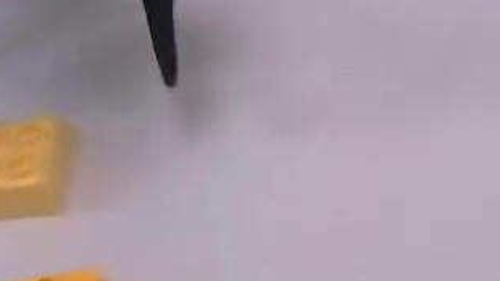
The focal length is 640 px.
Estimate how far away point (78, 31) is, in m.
0.33
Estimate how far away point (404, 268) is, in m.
0.21
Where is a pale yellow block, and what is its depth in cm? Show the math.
Position in the image: (18, 163)
Endpoints: (14, 122), (23, 217)
Size in the image = √((23 - 14)² + (217 - 122)²) = 95 px
Physical size ≈ 3.9 cm
Depth = focal length · physical size / size in the image = 640 · 3.9 / 95 = 26.3 cm
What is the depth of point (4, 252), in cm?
24.1
